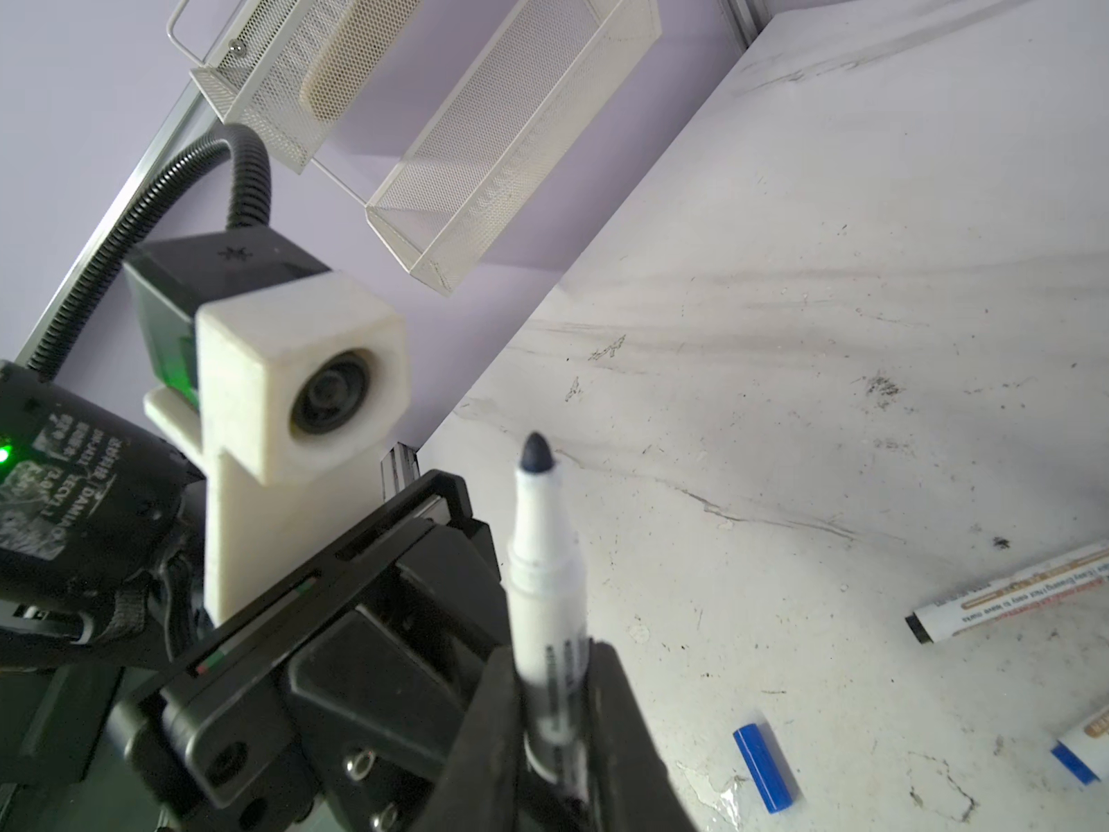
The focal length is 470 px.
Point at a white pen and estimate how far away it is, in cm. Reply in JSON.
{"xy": [545, 564], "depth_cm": 6.9}
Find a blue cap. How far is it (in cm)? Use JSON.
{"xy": [748, 738], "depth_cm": 25.0}
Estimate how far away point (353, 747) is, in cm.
10.8
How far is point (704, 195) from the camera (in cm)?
49.7
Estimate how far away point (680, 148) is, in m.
0.570
